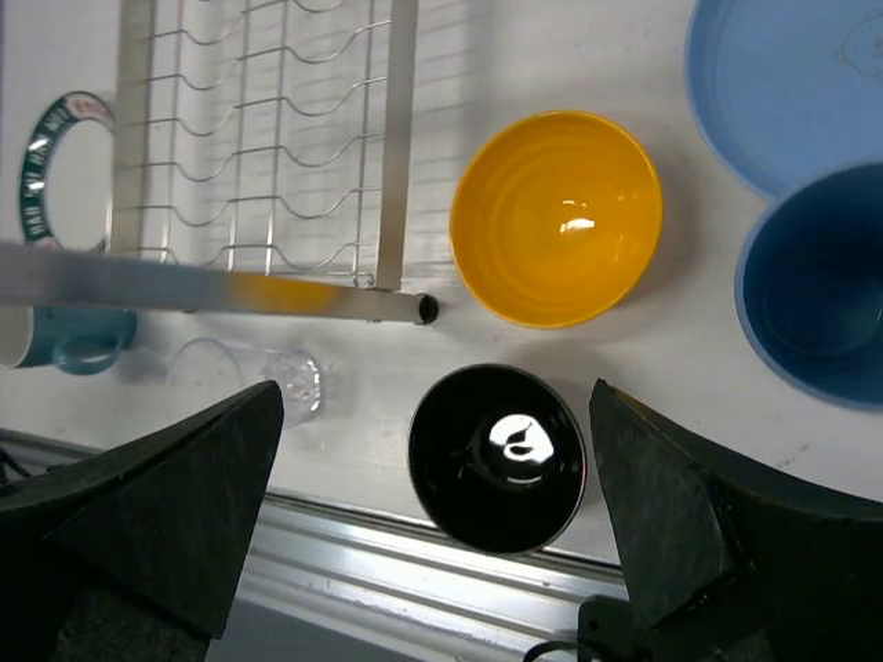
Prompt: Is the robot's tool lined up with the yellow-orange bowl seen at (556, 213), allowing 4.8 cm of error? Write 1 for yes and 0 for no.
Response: 0

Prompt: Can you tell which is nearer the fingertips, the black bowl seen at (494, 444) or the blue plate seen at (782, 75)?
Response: black bowl

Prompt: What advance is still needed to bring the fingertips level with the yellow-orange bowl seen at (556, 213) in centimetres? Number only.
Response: 19.9

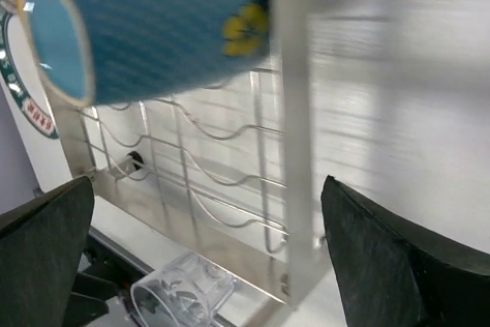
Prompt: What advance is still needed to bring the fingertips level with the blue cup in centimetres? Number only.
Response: 4.7

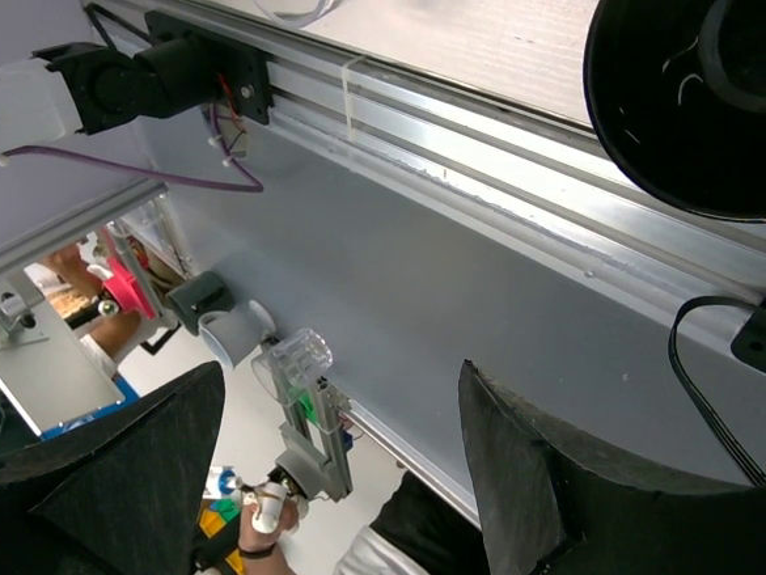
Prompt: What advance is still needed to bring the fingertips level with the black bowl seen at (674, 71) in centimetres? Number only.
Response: 12.7

